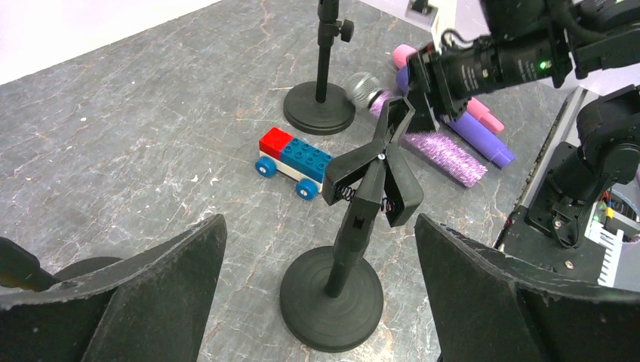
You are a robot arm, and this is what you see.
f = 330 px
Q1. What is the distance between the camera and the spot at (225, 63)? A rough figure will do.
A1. Its depth is about 58 cm.

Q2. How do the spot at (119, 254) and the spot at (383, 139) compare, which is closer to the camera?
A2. It looks like the spot at (383, 139) is nearer.

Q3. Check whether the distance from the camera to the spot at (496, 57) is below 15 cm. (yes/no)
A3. no

